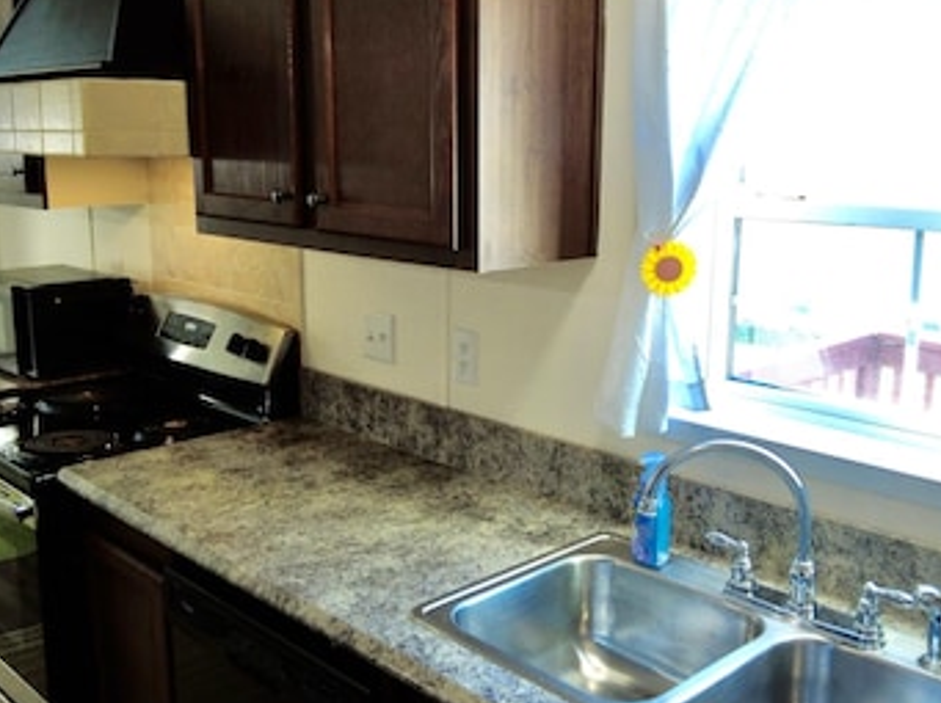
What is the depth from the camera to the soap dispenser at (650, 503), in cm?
172.4
